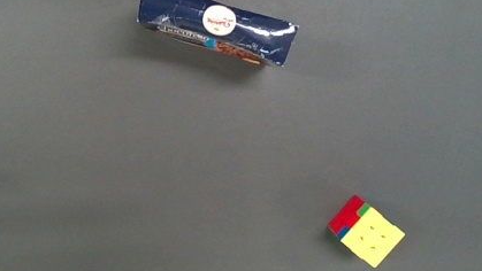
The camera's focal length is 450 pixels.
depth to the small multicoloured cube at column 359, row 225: 52.9 centimetres
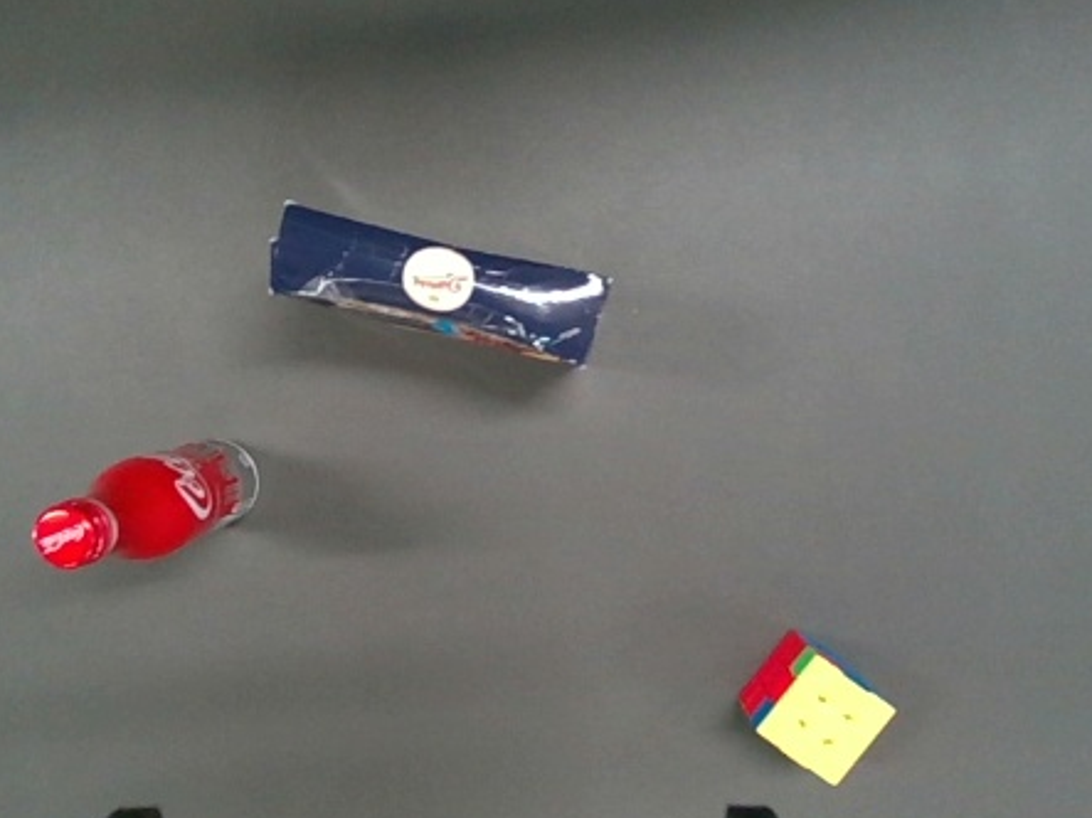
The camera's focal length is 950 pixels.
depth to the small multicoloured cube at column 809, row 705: 52.6 centimetres
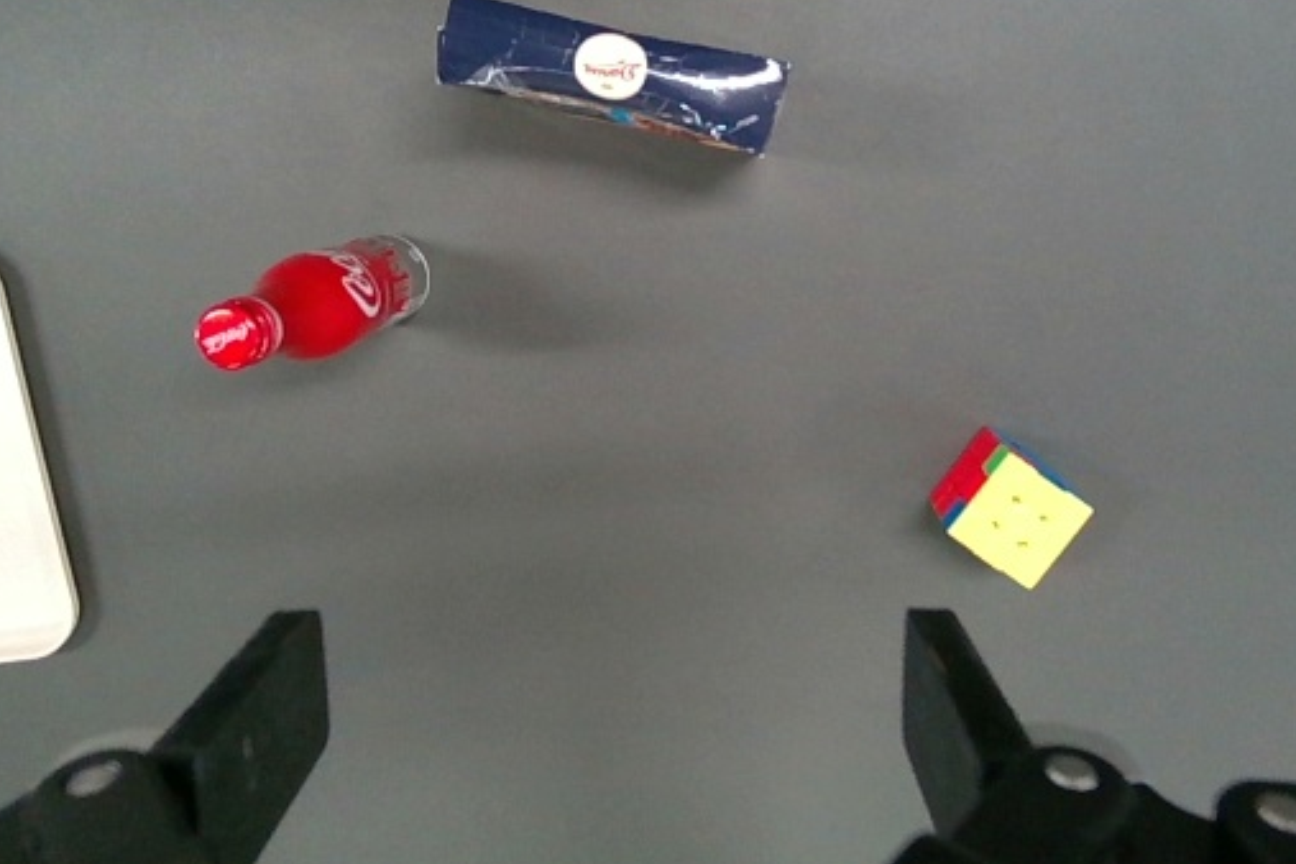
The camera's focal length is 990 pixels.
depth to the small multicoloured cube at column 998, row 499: 52.3 centimetres
